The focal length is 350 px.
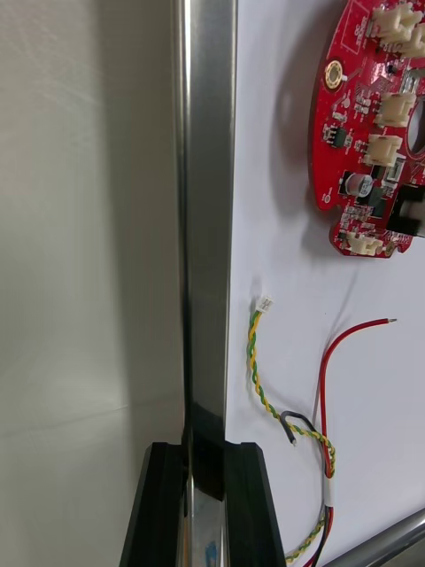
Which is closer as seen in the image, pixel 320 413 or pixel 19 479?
pixel 19 479

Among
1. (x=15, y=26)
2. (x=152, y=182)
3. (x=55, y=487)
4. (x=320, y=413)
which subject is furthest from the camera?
(x=320, y=413)

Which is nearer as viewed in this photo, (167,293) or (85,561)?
(167,293)

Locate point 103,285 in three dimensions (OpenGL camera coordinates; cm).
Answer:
(-2.9, -0.1, -10.0)

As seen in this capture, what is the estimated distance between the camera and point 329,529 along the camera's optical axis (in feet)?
0.724

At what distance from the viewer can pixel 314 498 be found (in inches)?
7.97

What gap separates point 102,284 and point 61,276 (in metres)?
0.011

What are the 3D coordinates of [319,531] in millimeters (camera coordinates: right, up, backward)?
(72, -157, -219)

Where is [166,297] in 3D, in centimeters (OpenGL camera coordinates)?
(-1.2, -0.4, -11.2)

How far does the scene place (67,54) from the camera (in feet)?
0.256

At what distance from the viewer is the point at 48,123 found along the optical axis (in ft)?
0.270

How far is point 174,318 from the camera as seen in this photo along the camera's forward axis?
0.116 metres

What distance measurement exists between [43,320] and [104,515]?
0.085m

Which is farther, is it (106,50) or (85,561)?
(85,561)

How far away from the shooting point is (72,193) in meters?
0.088

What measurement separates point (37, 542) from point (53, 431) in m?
0.051

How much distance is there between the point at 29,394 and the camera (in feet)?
0.334

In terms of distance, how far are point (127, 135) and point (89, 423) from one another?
89 millimetres

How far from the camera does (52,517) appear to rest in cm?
12.3

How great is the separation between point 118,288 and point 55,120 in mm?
47

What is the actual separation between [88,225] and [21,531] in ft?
0.362

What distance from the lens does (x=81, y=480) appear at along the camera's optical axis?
4.82 inches

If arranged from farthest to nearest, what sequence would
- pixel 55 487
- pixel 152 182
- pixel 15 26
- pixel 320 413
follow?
1. pixel 320 413
2. pixel 55 487
3. pixel 152 182
4. pixel 15 26
